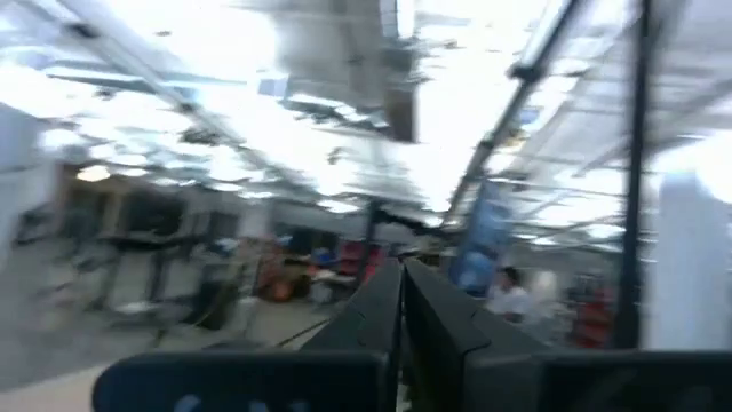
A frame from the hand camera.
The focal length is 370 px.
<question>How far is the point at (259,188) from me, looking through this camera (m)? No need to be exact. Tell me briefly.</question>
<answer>Looks like 4.5 meters.</answer>
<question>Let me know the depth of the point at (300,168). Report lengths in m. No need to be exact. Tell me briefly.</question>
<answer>About 4.4 meters from the camera.</answer>
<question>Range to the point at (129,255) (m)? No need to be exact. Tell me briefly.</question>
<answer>Looks like 3.8 meters.</answer>
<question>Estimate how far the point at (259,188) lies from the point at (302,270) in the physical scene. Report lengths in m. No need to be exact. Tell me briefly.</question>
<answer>Looks like 1.2 meters.</answer>
